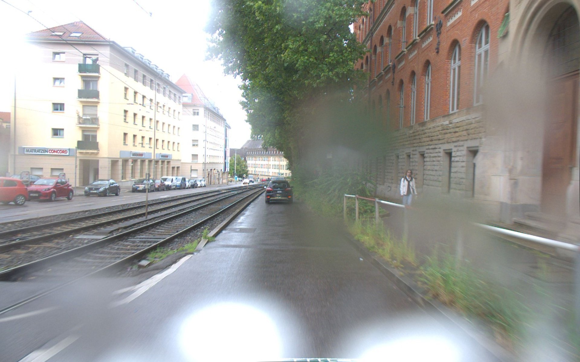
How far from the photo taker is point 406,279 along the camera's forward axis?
7154 millimetres

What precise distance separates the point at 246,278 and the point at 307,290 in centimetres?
116

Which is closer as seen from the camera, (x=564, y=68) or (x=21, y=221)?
(x=564, y=68)

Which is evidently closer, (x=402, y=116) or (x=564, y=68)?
(x=564, y=68)

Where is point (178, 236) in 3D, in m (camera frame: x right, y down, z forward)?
(-3.19, 1.55, 13.42)

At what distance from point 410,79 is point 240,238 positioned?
1828cm

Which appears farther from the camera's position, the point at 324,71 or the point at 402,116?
the point at 402,116

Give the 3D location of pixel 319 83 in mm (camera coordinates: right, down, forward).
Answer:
(1069, -3894, 20925)

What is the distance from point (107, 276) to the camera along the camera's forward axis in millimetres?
8327

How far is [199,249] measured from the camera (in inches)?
427

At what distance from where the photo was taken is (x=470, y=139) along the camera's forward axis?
17804 millimetres

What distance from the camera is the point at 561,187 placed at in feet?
36.5

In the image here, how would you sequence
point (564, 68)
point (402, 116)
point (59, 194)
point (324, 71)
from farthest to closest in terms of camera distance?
point (59, 194) → point (402, 116) → point (324, 71) → point (564, 68)

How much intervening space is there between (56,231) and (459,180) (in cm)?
1423

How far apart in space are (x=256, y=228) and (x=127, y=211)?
10.0 m

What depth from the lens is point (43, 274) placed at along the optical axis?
8.60 m

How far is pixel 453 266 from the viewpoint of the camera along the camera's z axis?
18.7 ft

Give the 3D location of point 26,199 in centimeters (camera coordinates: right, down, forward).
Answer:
(-1520, 116, 2761)

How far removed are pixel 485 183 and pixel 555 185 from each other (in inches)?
72.4

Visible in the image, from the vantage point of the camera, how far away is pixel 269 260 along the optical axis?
9.48 m

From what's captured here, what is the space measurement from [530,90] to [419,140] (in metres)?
12.6

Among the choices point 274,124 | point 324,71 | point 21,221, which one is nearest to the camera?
point 21,221

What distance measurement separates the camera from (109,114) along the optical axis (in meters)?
55.6
